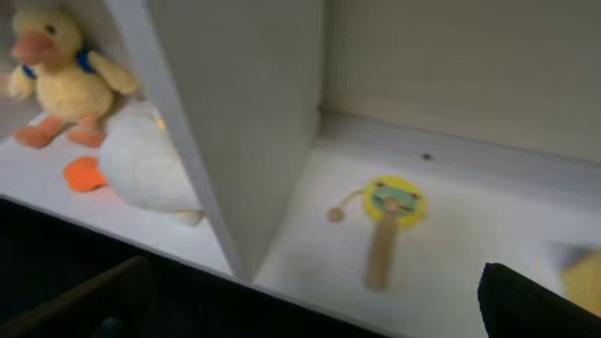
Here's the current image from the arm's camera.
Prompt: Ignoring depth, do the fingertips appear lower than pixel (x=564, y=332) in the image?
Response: No.

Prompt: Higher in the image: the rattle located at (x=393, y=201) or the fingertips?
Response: The rattle located at (x=393, y=201) is higher in the image.

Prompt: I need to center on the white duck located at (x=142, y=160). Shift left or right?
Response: Left, as far as I can tell.

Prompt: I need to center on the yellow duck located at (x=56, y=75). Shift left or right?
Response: Left, as far as I can tell.

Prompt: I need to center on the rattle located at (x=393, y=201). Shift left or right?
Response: Right, as far as I can tell.

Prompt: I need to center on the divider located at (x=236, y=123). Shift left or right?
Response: Left, as far as I can tell.

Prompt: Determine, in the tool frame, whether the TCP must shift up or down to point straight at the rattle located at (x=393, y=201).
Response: You'd move down.

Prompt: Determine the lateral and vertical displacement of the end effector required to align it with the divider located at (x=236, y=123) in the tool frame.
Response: It's 1.2 inches left and 1.2 inches up.

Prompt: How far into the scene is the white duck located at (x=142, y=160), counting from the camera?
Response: Maybe 8.4 inches.

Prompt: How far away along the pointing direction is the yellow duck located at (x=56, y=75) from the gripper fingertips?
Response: 9.1 inches ahead.

